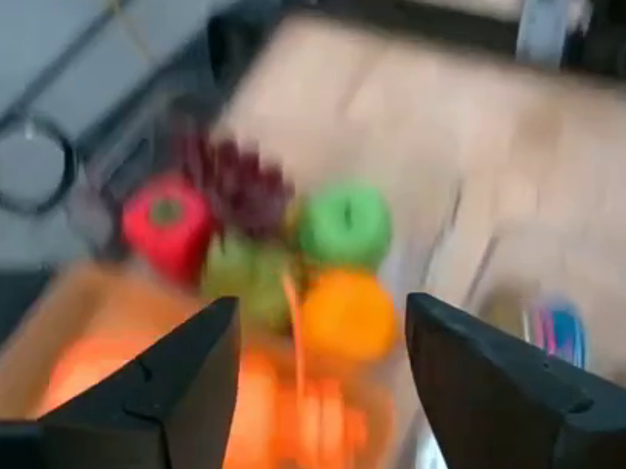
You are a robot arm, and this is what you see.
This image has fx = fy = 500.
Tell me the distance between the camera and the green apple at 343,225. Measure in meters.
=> 0.370
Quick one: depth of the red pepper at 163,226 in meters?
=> 0.353
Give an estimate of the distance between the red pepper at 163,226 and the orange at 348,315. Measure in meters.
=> 0.145
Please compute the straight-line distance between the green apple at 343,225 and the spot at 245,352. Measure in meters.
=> 0.116
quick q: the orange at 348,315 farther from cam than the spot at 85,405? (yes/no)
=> yes
